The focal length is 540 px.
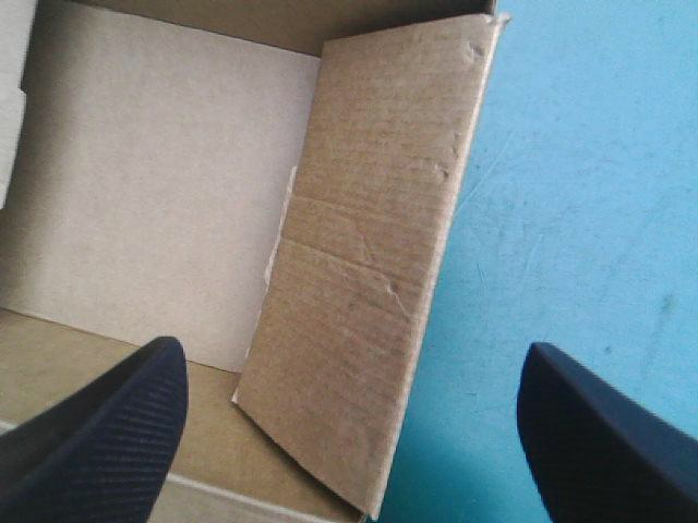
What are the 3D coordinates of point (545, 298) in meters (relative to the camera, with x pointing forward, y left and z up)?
(0.282, -0.103, -0.032)

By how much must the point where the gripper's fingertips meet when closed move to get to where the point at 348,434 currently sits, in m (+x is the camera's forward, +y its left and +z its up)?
(0.080, 0.001, -0.042)

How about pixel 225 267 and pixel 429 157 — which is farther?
pixel 225 267

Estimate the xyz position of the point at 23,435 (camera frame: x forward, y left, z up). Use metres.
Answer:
(0.079, 0.047, -0.029)

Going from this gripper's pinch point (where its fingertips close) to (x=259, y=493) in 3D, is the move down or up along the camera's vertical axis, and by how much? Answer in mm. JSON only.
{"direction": "down", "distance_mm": 65}

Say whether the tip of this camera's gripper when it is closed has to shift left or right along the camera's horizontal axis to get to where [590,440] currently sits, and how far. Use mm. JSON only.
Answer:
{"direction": "right", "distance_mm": 39}

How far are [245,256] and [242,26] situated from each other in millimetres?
119

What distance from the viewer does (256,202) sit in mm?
292

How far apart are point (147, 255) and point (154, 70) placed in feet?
0.331

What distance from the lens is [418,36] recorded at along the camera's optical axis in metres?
0.203

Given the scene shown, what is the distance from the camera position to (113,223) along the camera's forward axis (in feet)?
0.974

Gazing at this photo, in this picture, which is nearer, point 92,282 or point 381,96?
point 381,96

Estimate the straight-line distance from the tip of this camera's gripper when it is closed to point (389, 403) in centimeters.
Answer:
7.3

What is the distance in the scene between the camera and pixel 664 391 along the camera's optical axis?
0.277 m

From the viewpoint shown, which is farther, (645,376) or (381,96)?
(645,376)

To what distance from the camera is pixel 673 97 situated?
10.83 inches

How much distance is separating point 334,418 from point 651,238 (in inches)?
7.39

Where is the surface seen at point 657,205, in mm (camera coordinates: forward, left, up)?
(277, -158, 16)

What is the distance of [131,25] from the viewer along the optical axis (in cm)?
29.7

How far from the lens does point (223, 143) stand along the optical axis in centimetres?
29.2

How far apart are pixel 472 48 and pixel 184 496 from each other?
19.1 cm

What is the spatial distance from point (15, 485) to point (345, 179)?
175mm

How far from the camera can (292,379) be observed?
9.19 inches

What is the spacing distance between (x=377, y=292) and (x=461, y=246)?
9.9cm

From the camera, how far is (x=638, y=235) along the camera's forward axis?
27.8 centimetres
